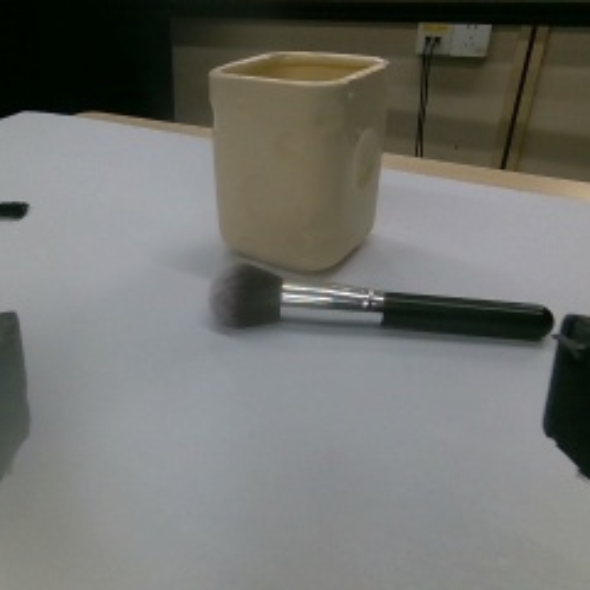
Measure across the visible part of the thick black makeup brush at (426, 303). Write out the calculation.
Actual span ~ 15.9 cm
Endpoints: (212, 295), (546, 308)
Span in pixels = sqrt((546 - 212)**2 + (308 - 295)**2) = 334 px
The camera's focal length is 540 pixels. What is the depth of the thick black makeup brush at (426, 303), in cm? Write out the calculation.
Distance from the camera = focal length * actual span / span in pixels = 540 * 15.9 / 334 = 25.7 cm
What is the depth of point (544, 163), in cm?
135.7
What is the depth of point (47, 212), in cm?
41.0
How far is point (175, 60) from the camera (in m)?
1.769
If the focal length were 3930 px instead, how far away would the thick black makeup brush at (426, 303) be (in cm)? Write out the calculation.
Distance from the camera = focal length * actual span / span in pixels = 3930 * 15.9 / 334 = 187.1 cm
